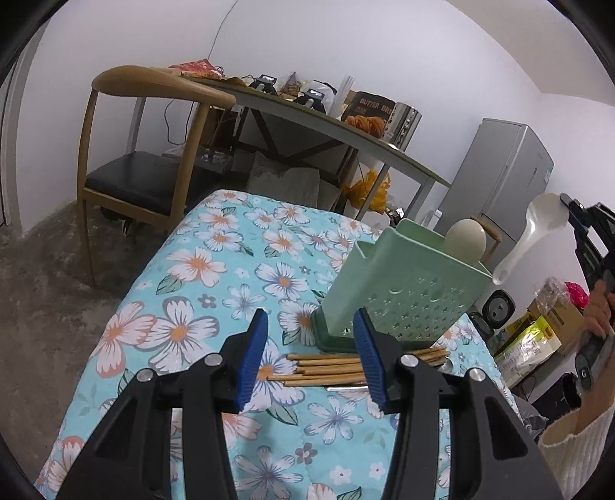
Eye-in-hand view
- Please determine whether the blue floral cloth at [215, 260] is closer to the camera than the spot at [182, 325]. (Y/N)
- N.
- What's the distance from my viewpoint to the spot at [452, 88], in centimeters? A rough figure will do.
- Maybe 142cm.
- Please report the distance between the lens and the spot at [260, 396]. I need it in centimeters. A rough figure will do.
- Its depth is about 16cm.
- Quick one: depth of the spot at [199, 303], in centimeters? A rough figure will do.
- I'd estimate 21cm.
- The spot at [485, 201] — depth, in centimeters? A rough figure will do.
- The depth is 141cm.
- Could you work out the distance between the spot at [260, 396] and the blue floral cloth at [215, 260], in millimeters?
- ~166mm
